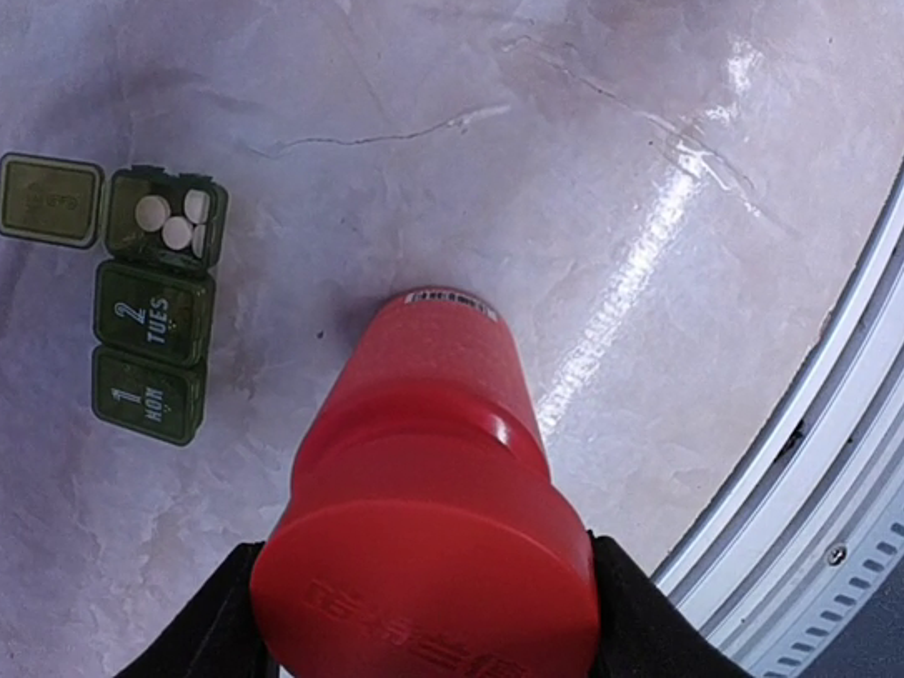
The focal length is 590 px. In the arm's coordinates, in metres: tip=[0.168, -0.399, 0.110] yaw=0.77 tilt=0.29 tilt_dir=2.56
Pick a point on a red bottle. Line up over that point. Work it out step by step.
Red bottle: at (427, 553)
Where the gripper would land: (423, 570)
Gap right in the image ≈ 0.002 m
Gap up in the image ≈ 0.021 m
Image right, in the arm's axes = (cos(yaw), sin(yaw)) = (cos(0.77), sin(0.77)) = (0.718, 0.696)
Image up, in the arm's axes = (-sin(yaw), cos(yaw)) = (-0.696, 0.718)
Move = gap right × image right + gap up × image up = 0.002 × (0.718, 0.696) + 0.021 × (-0.696, 0.718) = (-0.013, 0.016) m
Goal = tip + move = (0.168, -0.399) + (-0.013, 0.016) = (0.155, -0.383) m
Length of the move = √((-0.013)² + 0.016²) = 0.021 m
Lined up before the move (within 0.02 m)? 0.021 ≥ 0.02, so no
